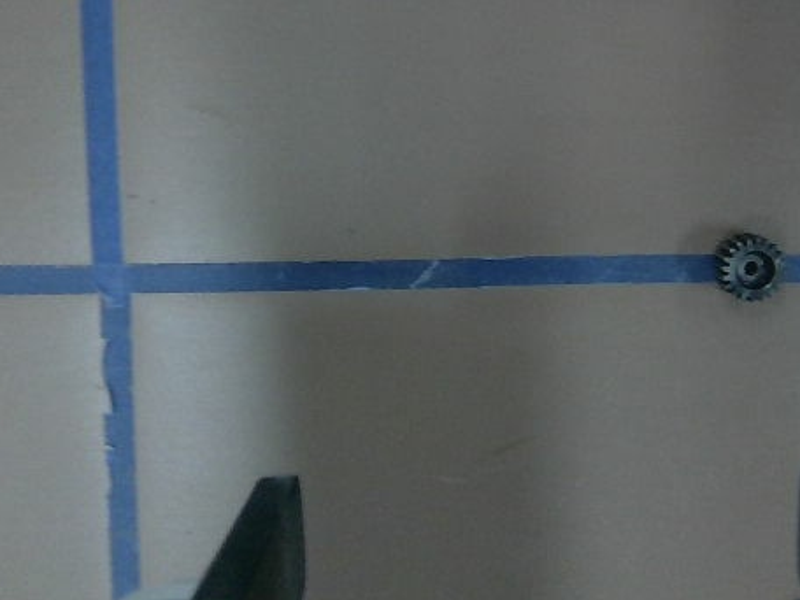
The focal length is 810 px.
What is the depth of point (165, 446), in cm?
27.9
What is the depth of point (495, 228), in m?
0.274
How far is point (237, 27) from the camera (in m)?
0.263
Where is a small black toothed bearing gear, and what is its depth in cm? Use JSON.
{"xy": [748, 260], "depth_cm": 27.5}
